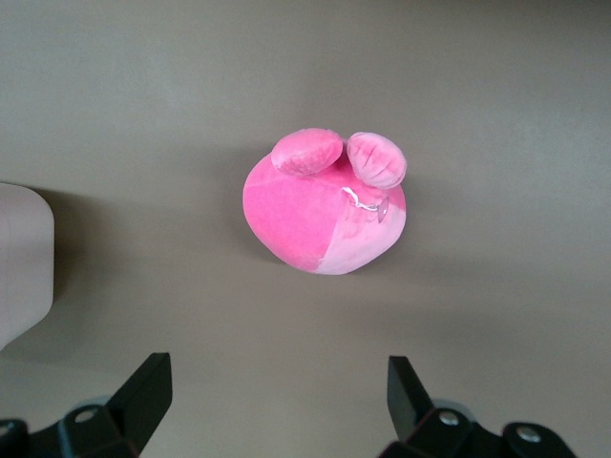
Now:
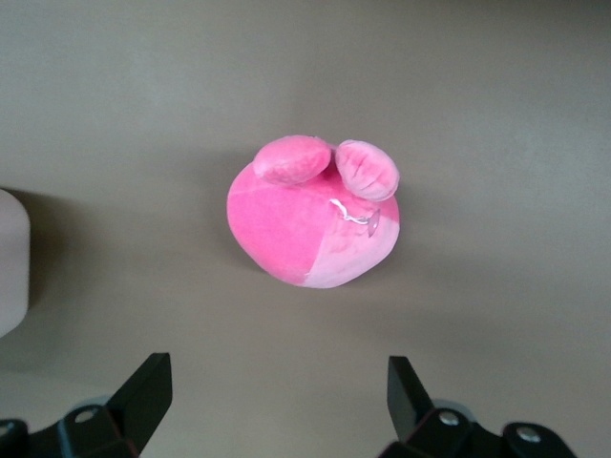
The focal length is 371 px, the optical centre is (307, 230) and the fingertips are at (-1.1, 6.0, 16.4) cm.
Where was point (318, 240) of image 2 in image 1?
[331, 227]
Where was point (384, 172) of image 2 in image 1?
[393, 160]
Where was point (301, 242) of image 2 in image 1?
[315, 229]
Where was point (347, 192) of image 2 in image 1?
[357, 181]
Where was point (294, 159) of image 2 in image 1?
[310, 150]
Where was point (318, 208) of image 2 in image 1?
[331, 196]
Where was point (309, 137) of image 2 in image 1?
[323, 130]
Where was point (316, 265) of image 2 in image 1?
[329, 251]
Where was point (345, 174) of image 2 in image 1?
[356, 163]
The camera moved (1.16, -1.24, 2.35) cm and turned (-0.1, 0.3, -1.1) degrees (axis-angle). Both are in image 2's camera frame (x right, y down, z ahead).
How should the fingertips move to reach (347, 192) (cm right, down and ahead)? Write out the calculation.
Same point in image 1: (357, 181)
Lens distortion: small
Corrected for the turn = (357, 181) rotated by (0.1, -0.3, 1.1) degrees = (356, 181)
Parallax in y = 181 − 192 = -11 px
Pixels from centre = 181 − 230 = -49 px
Depth = (focal length × move down − pixels from centre × move ahead) / parallax = (371 × (-1.24) − (-49) × 2.35) / (-11) = (-460.04 − (-115.15)) / (-11) = -344.89 / (-11) = 31.4 cm
Right of the camera = (x − centre x) × depth / focal length = (347 − 307) × 31.4 / 371 = 3.4 cm
Down from the camera = (y − centre y) × depth / focal length = (192 − 230) × 31.4 / 371 = -3.2 cm
From the fingertips = (right, down, depth) − fingertips = (3.4, -3.2, 31.4) − (-1.1, 6.0, 16.4) = (4.5, -9.2, 15.0) cm
Would closing now pinch that exact spot? no
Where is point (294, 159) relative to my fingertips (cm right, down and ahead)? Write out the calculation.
Same point in image 1: (310, 150)
Lens distortion: small
Corrected for the turn = (310, 150) rotated by (0.1, -0.3, 1.1) degrees = (310, 149)
Parallax in x = 310 − 294 = 16 px
Pixels from centre = 310 − 307 = 3 px
Depth = (focal length × move right − pixels from centre × move ahead) / parallax = (371 × 1.16 − 3 × 2.35) / 16 = (430.36 − 7.05) / 16 = 423.31 / 16 = 26.5 cm
Right of the camera = (x − centre x) × depth / focal length = (294 − 307) × 26.5 / 371 = -0.9 cm
Down from the camera = (y − centre y) × depth / focal length = (159 − 230) × 26.5 / 371 = -5.1 cm
From the fingertips = (right, down, depth) − fingertips = (-0.9, -5.1, 26.5) − (-1.1, 6.0, 16.4) = (0.2, -11.1, 10.1) cm
Would closing now pinch that exact spot? no
